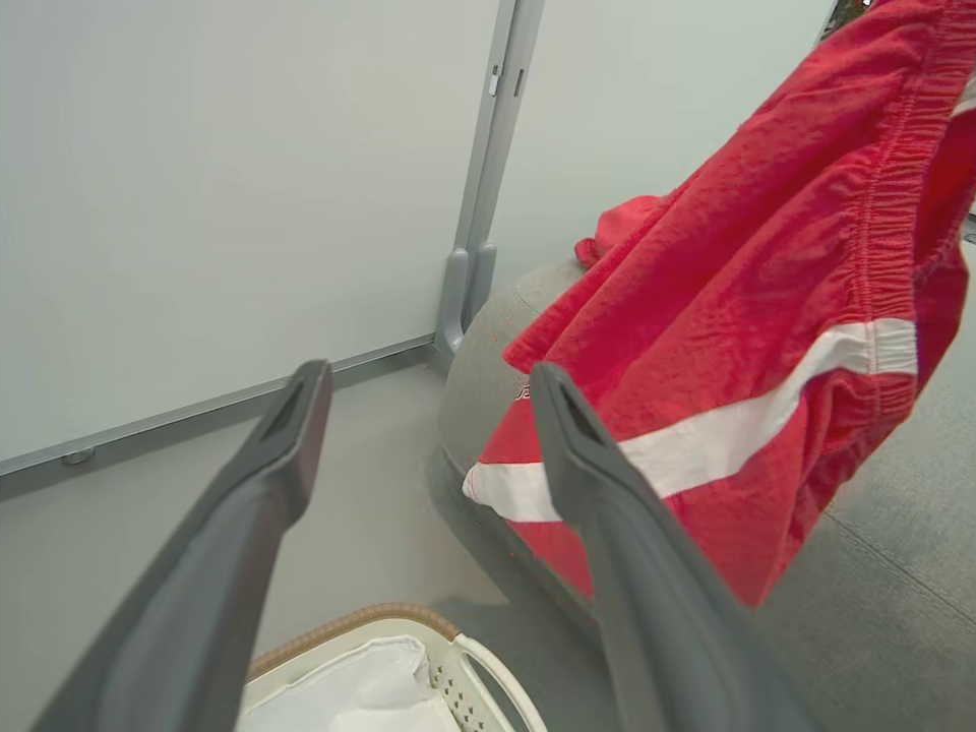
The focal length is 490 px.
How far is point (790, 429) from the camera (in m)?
0.202
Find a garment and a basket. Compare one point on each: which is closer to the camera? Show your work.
Garment: at (747, 333), depth ≈ 21.6 cm
Basket: at (381, 621), depth ≈ 39.8 cm
Compare the depths: 21.6 < 39.8
Closer: garment
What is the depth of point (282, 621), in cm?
51.8
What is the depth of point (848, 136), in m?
0.189
